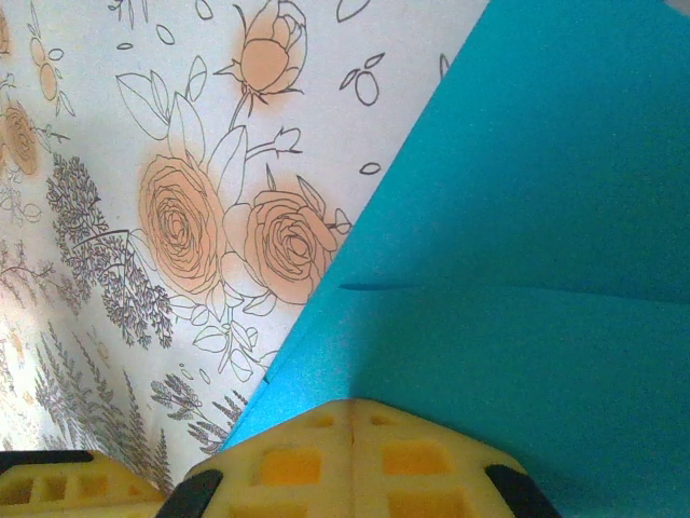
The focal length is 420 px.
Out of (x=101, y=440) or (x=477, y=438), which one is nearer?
(x=477, y=438)

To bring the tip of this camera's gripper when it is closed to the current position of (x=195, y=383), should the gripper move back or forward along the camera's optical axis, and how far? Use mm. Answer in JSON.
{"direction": "forward", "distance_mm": 40}

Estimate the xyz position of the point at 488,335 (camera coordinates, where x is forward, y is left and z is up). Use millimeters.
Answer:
(69, -23, -13)

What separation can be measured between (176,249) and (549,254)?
0.323 ft

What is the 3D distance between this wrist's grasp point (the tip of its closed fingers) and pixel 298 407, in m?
0.016

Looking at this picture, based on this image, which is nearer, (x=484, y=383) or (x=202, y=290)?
(x=484, y=383)

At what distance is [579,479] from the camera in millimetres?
67

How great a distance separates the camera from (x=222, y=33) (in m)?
0.088

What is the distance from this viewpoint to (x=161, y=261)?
0.417 ft

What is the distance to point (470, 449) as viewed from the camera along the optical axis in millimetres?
67

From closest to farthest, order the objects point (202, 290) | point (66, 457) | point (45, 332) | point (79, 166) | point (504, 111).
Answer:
point (504, 111) → point (202, 290) → point (79, 166) → point (66, 457) → point (45, 332)

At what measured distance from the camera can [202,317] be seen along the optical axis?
0.398ft

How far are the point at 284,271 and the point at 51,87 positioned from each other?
11.4 cm

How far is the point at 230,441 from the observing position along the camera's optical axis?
129 mm

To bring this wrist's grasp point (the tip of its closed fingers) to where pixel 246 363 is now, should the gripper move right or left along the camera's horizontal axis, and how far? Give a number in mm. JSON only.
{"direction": "left", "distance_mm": 29}

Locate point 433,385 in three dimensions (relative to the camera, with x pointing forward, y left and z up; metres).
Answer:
(0.078, -0.016, -0.023)

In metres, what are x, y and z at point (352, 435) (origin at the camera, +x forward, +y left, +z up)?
(0.072, -0.001, -0.030)

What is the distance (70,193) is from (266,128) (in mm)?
107

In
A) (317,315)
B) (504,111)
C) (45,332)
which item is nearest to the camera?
(504,111)

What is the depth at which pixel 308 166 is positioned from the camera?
0.084m

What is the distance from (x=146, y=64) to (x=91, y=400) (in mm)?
165

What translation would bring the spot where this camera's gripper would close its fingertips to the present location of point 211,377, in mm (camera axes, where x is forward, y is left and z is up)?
(33, 42, 0)

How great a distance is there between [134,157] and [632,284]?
124mm

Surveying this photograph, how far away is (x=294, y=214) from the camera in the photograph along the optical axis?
0.089 metres

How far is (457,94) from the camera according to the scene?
0.207 ft

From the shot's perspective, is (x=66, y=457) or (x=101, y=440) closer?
(x=66, y=457)

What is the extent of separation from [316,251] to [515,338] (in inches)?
1.66
